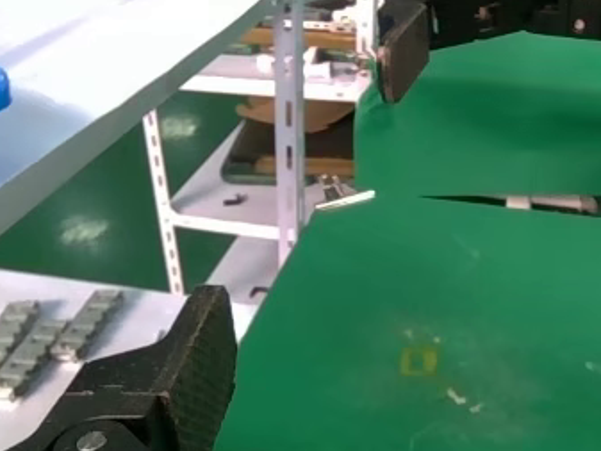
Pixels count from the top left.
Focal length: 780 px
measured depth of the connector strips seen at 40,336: 904 mm.
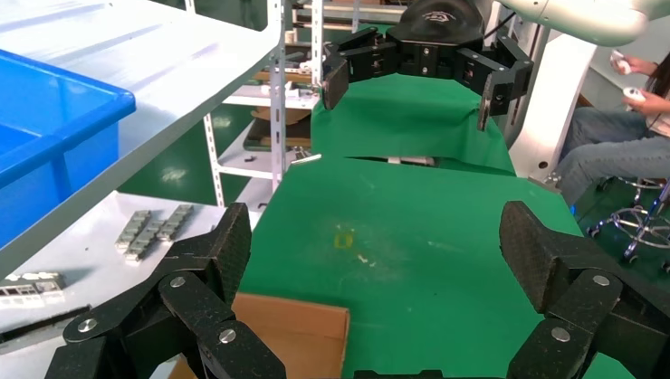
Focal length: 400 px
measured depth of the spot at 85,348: 89 mm.
